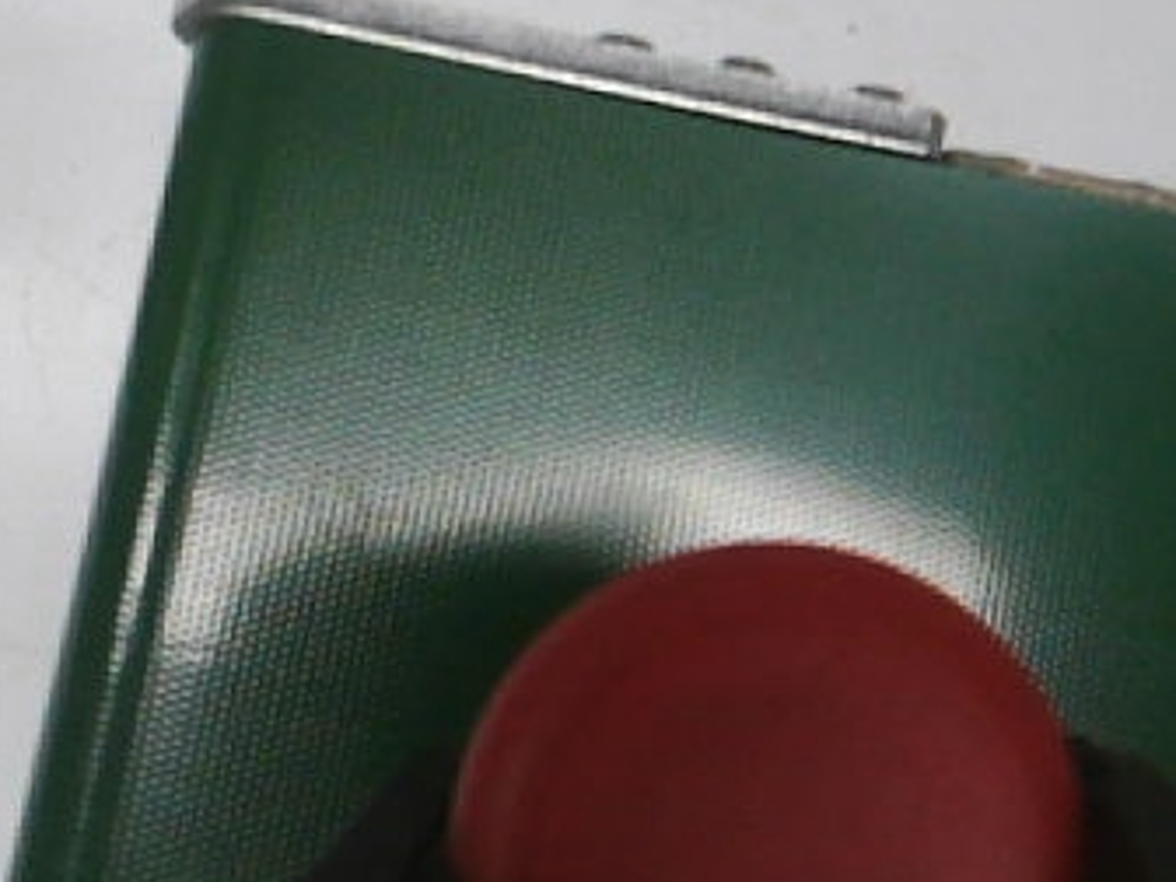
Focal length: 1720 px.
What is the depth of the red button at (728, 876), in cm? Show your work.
True size ~ 3.5 cm
Edge pixels: (460, 876), (1076, 876)
Size in the image = 1076 - 460 = 616 px
Distance from the camera = focal length * true size / size in the image = 1720 * 3.5 / 616 = 9.8 cm
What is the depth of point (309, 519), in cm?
17.4
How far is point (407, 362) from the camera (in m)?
0.176
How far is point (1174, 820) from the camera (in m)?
0.102
